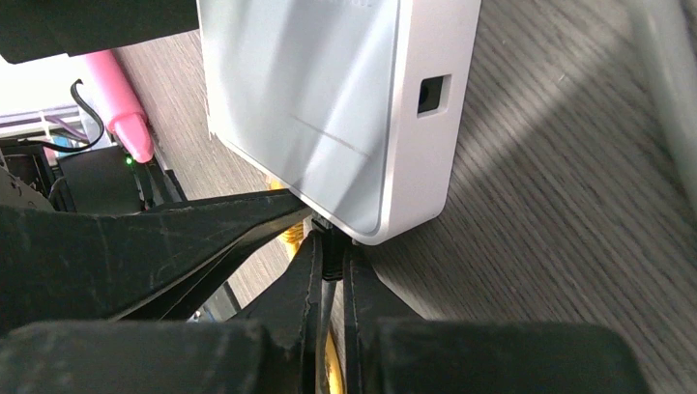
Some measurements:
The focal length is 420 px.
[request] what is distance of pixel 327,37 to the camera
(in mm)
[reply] About 97 mm.
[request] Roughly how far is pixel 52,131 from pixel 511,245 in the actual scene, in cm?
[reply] That's roughly 63 cm.
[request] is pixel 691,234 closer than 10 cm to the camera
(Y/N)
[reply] Y
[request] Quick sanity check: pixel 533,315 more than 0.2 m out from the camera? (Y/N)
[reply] N
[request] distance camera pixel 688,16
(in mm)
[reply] Looks like 64 mm.
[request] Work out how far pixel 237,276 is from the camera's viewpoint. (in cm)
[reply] That's 27 cm.
